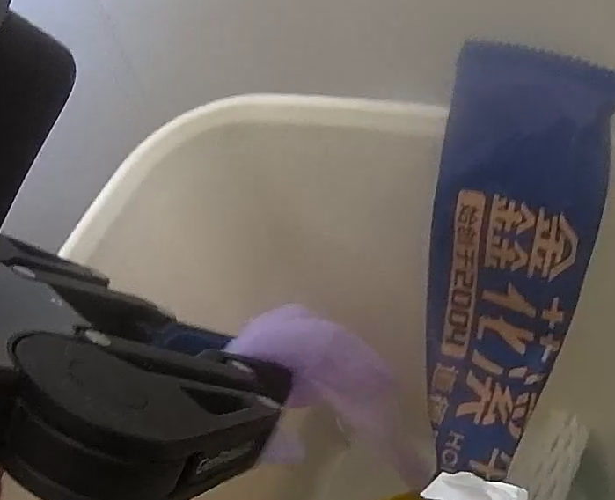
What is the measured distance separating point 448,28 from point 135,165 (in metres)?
0.159

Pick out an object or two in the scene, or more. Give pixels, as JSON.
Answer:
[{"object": "purple scrap", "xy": [333, 360]}]

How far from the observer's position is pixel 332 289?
27.6cm

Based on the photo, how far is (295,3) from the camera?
0.304 m

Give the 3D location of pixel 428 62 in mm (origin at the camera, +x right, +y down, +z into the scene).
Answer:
(54, -92, 310)

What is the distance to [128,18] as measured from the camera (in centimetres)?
32.7

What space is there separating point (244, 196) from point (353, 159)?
0.143ft

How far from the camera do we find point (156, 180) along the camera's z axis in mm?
224

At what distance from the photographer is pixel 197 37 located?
1.078ft

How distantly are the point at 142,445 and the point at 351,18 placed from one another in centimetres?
24.1

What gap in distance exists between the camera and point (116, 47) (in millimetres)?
341

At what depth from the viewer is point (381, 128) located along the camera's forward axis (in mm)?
222

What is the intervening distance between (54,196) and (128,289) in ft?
0.837

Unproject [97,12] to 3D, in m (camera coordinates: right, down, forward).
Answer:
(-0.115, -0.128, 0.326)

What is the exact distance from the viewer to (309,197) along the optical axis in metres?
0.250
